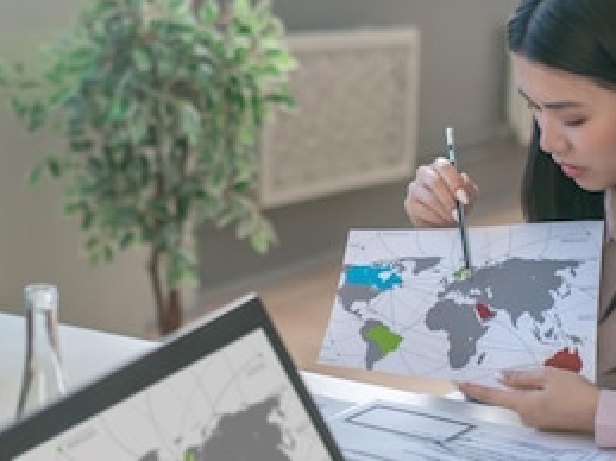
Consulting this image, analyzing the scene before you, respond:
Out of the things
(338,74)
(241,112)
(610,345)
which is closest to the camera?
(610,345)

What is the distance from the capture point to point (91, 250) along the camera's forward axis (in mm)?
3262

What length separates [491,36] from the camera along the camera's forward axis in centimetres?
561

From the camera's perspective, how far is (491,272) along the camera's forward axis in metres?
1.55

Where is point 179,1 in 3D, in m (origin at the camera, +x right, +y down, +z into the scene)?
(-0.30, -0.53, 3.14)

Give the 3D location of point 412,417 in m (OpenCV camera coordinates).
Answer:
(0.12, 0.21, 1.48)

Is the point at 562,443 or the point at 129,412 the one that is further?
the point at 562,443

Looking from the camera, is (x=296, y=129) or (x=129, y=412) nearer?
(x=129, y=412)

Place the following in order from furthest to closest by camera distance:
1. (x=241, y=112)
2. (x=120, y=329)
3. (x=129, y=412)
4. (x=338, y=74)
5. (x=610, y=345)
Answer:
1. (x=338, y=74)
2. (x=120, y=329)
3. (x=241, y=112)
4. (x=610, y=345)
5. (x=129, y=412)

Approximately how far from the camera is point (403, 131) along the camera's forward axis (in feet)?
15.9

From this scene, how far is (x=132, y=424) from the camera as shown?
0.88m

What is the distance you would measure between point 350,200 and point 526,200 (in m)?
3.01

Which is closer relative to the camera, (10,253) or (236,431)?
(236,431)

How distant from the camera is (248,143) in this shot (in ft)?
10.6

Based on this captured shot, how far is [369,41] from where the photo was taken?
460 centimetres

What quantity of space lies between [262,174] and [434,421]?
8.97ft

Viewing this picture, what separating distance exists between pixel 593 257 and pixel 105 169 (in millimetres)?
1786

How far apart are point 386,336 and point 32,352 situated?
0.46m

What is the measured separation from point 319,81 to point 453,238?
9.26 feet

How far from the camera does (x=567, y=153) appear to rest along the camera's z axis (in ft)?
5.29

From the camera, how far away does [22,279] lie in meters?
3.45

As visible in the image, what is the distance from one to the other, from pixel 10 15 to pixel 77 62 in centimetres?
36

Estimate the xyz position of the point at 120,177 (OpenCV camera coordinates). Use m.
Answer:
(-0.43, -0.12, 3.12)
